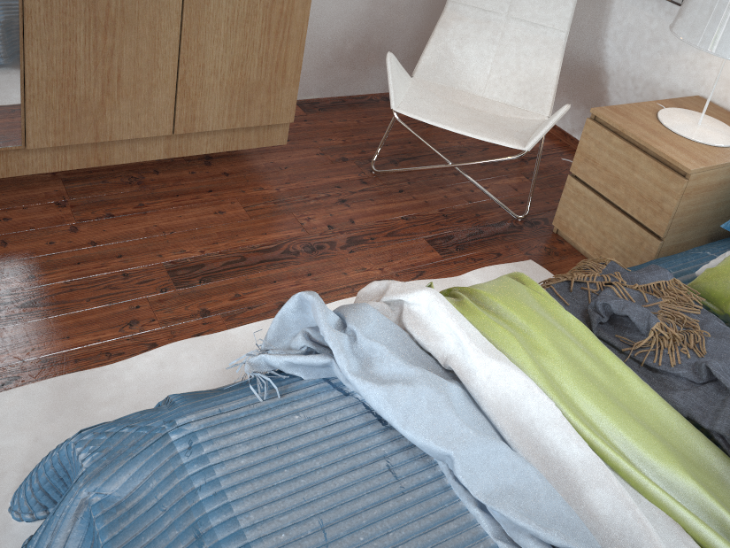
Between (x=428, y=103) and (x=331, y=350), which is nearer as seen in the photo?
(x=331, y=350)

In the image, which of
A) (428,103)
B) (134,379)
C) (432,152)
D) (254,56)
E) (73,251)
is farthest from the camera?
(432,152)

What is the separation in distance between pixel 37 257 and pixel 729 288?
190cm

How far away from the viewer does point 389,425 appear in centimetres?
160

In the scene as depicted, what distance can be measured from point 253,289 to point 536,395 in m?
1.01

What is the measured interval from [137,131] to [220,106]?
28cm

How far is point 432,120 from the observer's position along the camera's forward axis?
271 centimetres

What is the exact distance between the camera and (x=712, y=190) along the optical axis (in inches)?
95.9

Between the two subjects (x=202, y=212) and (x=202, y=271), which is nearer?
(x=202, y=271)

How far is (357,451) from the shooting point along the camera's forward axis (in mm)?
1537

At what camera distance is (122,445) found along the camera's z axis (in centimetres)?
152

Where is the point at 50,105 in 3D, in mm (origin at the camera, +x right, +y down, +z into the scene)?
(-921, -489, 2247)

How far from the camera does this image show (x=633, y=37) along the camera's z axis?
10.1 feet

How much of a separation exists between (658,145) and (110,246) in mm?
1728

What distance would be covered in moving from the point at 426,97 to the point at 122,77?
1.17m

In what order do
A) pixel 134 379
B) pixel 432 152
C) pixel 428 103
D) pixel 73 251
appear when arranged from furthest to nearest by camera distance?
pixel 432 152 > pixel 428 103 > pixel 73 251 > pixel 134 379

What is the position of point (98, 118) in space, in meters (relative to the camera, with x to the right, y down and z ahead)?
(-0.81, -0.47, 2.34)

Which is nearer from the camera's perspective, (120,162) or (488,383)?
(488,383)

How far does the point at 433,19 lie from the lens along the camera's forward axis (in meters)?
3.52

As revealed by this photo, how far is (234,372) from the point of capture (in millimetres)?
2014

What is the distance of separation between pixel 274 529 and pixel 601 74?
2.56m

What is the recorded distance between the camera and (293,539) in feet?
4.52

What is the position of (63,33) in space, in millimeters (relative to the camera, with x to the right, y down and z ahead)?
(-855, -673, 2127)
